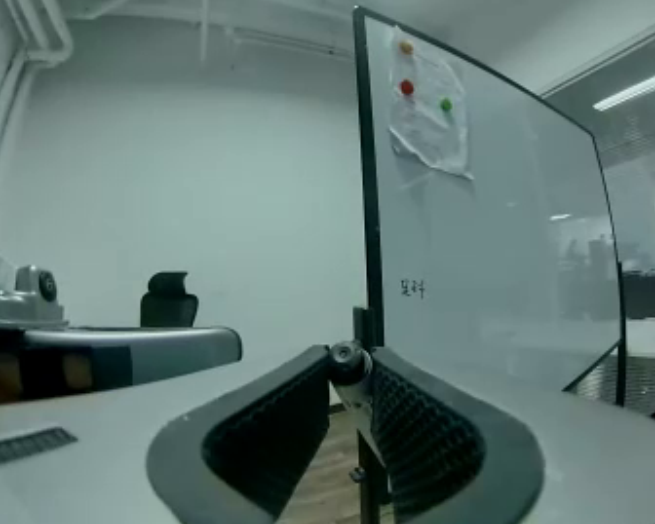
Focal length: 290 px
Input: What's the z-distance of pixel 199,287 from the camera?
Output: 213.7 cm
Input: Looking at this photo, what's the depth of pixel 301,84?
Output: 250.5 cm
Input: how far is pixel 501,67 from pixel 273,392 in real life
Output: 288.9 cm
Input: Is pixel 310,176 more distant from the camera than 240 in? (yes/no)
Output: no
